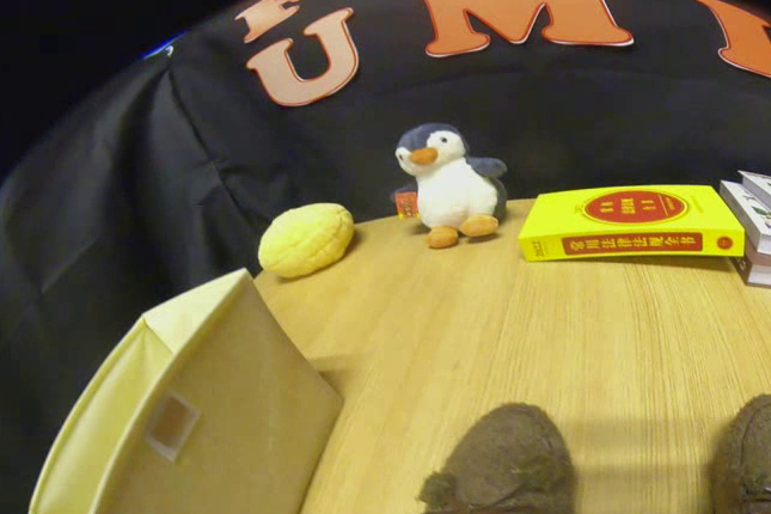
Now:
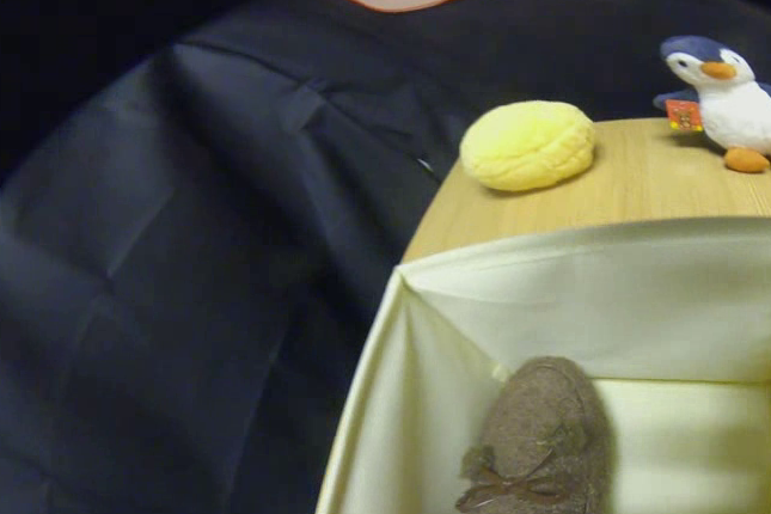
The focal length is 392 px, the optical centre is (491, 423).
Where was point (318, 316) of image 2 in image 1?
hidden
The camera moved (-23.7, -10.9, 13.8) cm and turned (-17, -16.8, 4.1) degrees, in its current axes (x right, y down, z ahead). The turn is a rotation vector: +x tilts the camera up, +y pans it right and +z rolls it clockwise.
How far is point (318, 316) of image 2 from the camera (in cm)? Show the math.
Match in image 1: hidden, so can't triangulate
Depth by eye ≈ 71.8 cm
